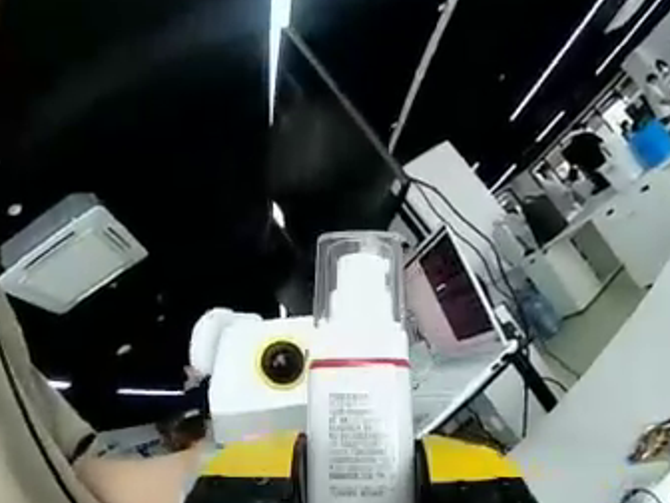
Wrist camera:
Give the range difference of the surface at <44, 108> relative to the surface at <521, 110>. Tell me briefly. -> About -334.1 cm.
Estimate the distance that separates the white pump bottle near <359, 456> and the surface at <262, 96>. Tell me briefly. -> roughly 266.0 cm
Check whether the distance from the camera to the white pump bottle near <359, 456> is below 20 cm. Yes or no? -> yes
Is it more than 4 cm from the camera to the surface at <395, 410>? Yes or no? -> yes
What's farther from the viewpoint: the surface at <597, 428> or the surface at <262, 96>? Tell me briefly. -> The surface at <262, 96>.
